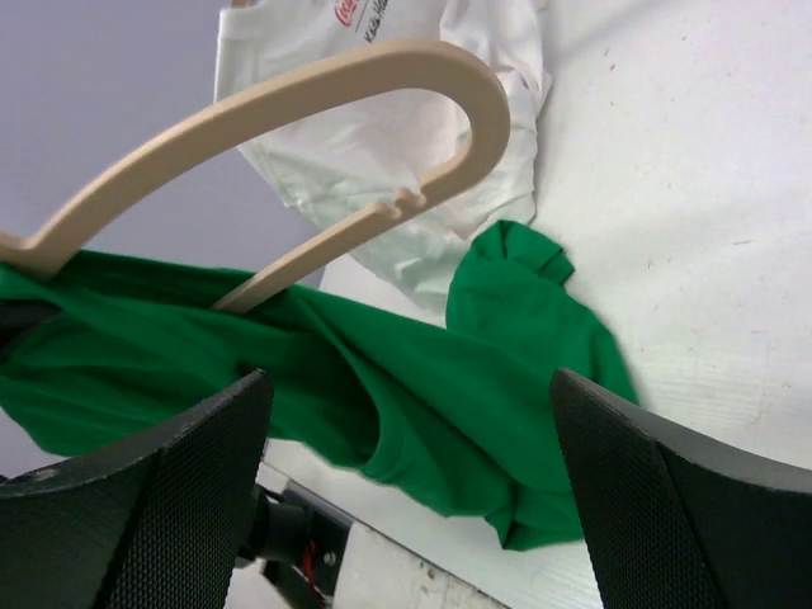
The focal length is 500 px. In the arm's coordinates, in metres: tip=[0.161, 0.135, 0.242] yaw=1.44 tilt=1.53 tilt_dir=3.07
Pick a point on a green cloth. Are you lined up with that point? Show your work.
Green cloth: at (438, 412)
Going straight down, the gripper lands at: (758, 500)
Gap right in the picture ≈ -0.113 m
Gap up in the picture ≈ 0.057 m
Picture right, in the arm's axes = (cos(yaw), sin(yaw)) = (cos(1.44), sin(1.44)) = (0.130, 0.991)
Picture up, in the arm's axes = (-sin(yaw), cos(yaw)) = (-0.991, 0.130)
Move = gap right × picture right + gap up × picture up = -0.113 × (0.130, 0.991) + 0.057 × (-0.991, 0.130) = (-0.071, -0.105) m
Goal = tip + move = (0.161, 0.135) + (-0.071, -0.105) = (0.090, 0.030) m
Distance to move = √((-0.071)² + (-0.105)²) = 0.127 m
Lined up (within 0.02 m)? 0.127 ≥ 0.02, so no
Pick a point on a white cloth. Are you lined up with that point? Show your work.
White cloth: at (336, 161)
Going straight down, the gripper lands at: (758, 500)
Gap right in the picture ≈ -0.183 m
Gap up in the picture ≈ 0.323 m
Picture right, in the arm's axes = (cos(yaw), sin(yaw)) = (cos(1.44), sin(1.44)) = (0.130, 0.991)
Picture up, in the arm's axes = (-sin(yaw), cos(yaw)) = (-0.991, 0.130)
Move = gap right × picture right + gap up × picture up = -0.183 × (0.130, 0.991) + 0.323 × (-0.991, 0.130) = (-0.344, -0.139) m
Goal = tip + move = (0.161, 0.135) + (-0.344, -0.139) = (-0.183, -0.004) m
Distance to move = √((-0.344)² + (-0.139)²) = 0.371 m
Lined up (within 0.02 m)? 0.371 ≥ 0.02, so no
